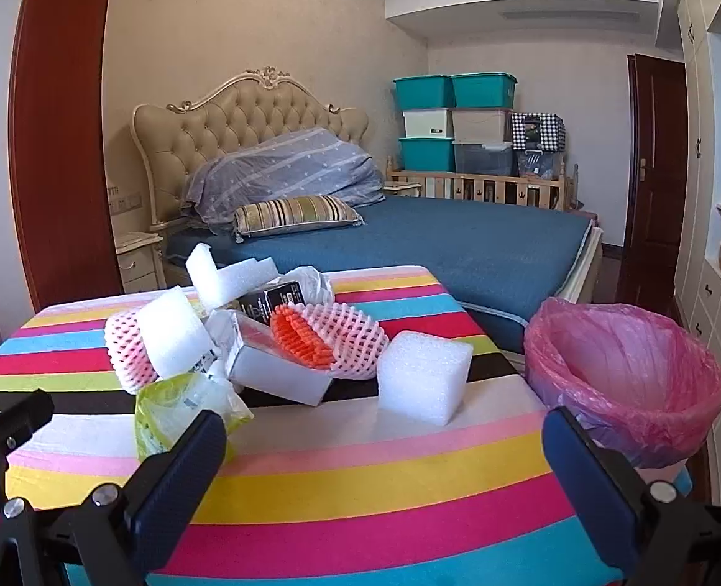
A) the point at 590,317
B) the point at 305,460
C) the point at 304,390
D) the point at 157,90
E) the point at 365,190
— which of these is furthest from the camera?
the point at 365,190

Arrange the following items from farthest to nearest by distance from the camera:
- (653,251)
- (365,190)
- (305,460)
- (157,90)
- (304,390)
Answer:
(653,251) > (365,190) > (157,90) > (304,390) > (305,460)

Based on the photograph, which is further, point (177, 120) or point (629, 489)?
point (177, 120)

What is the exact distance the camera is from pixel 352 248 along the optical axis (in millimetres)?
1324

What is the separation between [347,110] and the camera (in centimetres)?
298.6

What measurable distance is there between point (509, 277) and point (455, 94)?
2817 mm

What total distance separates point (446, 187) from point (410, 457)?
3465 mm

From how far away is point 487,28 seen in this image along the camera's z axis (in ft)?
10.801

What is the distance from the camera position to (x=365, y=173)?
2374mm

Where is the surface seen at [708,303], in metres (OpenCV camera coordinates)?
(1.606, 0.034, 1.225)

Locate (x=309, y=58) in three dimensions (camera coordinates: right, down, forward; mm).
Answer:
(-430, -1876, 2635)

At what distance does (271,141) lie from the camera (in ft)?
6.837

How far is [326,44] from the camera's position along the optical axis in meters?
2.727

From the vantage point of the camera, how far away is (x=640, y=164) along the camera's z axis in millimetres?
2753

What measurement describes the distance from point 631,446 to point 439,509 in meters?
0.167

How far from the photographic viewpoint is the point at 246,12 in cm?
209.0

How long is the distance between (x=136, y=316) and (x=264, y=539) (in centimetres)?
23.7

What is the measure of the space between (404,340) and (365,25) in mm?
3759

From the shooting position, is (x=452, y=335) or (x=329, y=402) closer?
(x=329, y=402)

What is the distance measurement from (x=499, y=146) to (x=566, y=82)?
126.6cm

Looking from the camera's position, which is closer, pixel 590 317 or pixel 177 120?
pixel 590 317

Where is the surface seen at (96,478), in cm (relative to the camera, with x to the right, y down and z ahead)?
(-22.3, 15.0, 23.5)

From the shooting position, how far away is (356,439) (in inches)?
11.44
